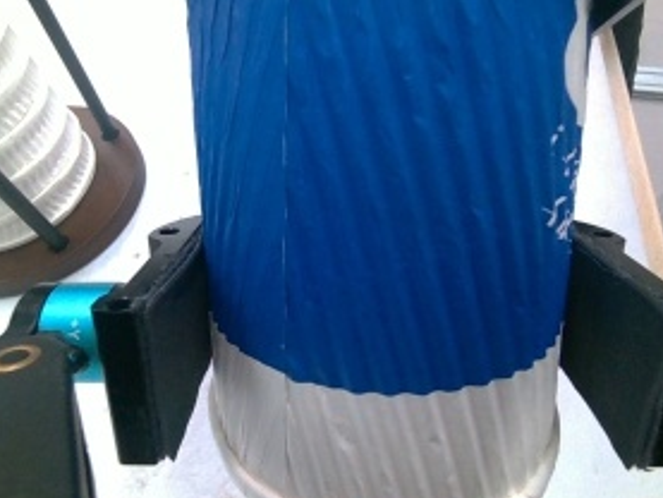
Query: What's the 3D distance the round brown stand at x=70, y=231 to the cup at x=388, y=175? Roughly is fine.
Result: 20 cm
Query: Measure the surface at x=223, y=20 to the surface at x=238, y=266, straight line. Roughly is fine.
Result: 3 cm
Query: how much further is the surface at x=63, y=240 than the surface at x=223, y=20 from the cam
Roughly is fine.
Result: 15 cm
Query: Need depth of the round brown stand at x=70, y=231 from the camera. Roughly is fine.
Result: 22 cm
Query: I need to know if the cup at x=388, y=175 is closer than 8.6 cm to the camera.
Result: Yes
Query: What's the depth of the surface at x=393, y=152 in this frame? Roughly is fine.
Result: 6 cm
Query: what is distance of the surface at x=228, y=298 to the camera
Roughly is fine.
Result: 8 cm
